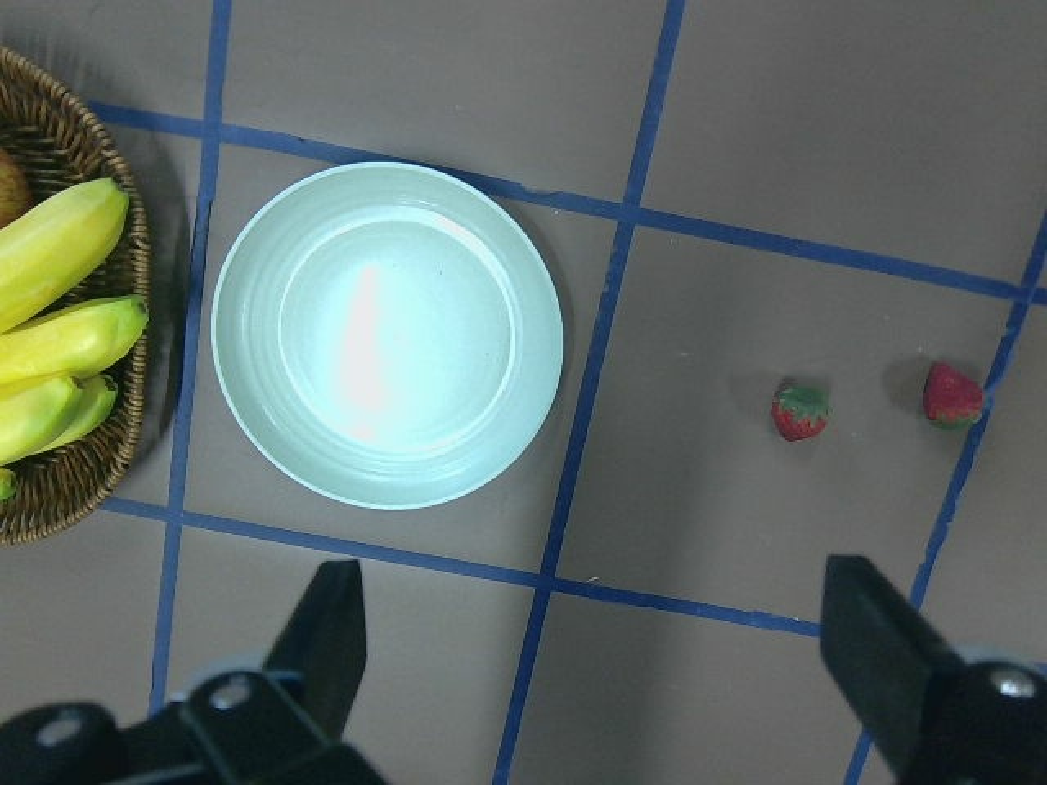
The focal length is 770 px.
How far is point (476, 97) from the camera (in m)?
0.422
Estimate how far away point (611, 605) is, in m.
0.495
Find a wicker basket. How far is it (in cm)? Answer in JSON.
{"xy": [53, 134], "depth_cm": 41.5}
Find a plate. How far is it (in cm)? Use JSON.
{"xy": [386, 326], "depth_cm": 44.4}
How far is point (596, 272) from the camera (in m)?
0.444
